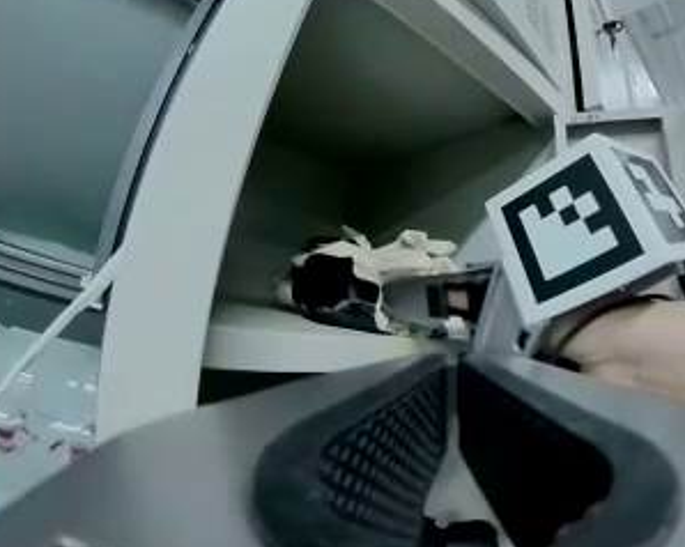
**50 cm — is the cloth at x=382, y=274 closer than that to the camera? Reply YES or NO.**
YES.

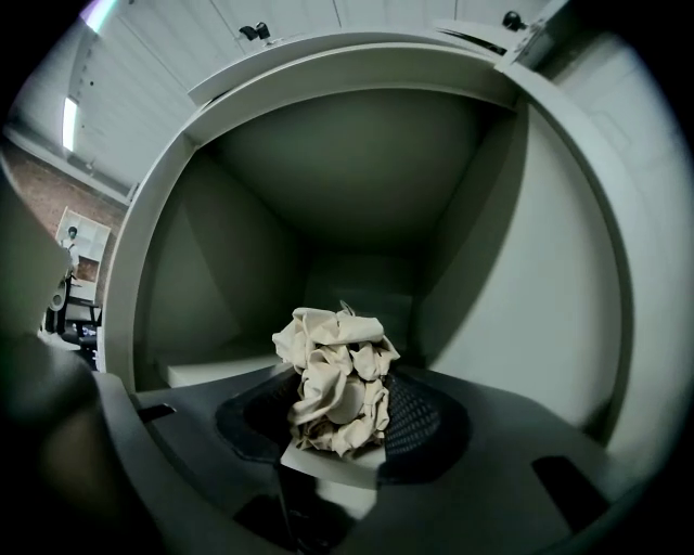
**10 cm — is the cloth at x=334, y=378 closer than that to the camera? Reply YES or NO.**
YES.

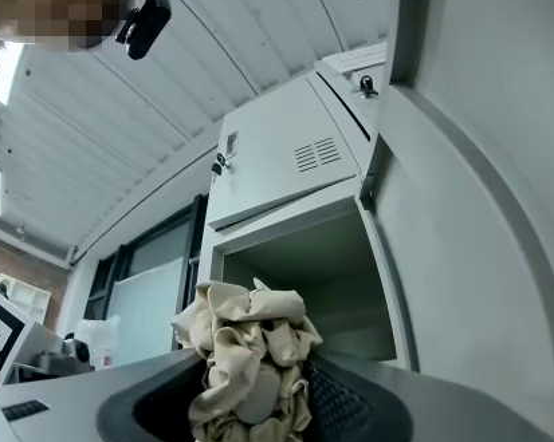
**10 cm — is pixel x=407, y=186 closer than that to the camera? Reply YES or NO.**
NO.

